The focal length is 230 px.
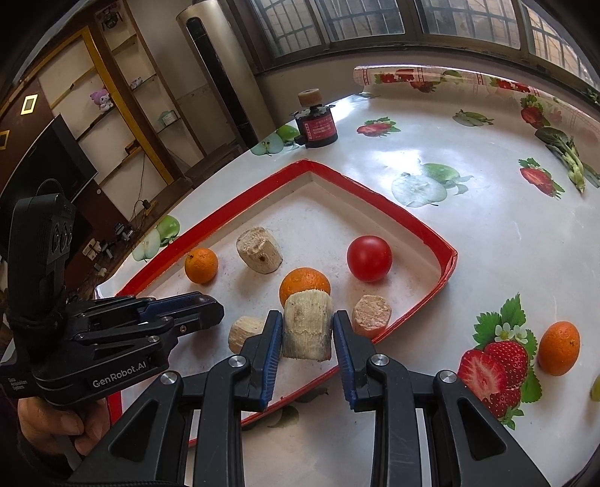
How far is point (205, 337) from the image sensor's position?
0.174 m

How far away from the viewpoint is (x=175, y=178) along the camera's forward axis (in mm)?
1720

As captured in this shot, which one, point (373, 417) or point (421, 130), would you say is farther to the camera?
point (421, 130)

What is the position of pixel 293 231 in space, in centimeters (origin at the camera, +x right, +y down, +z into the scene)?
(-1.2, -2.6, 22.2)

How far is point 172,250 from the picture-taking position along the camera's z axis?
0.235 m

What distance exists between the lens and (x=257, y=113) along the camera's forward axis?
160.6cm

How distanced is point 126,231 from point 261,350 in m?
1.929

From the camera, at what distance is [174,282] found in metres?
0.234

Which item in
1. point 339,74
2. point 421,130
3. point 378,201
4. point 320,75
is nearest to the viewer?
point 378,201

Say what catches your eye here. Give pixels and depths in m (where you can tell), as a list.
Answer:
- pale cane chunk (308, 335): 0.110 m
- green grape (595, 387)

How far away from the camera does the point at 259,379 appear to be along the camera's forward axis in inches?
2.84

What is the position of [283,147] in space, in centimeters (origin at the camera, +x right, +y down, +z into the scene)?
(-3.9, -18.8, 35.9)

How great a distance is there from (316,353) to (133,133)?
2.102 metres

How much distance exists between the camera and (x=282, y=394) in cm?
12.9

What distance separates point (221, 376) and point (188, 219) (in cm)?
29.2

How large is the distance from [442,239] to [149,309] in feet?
0.704

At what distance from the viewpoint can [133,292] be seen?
0.747 feet

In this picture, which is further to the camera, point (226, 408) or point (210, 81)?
point (210, 81)
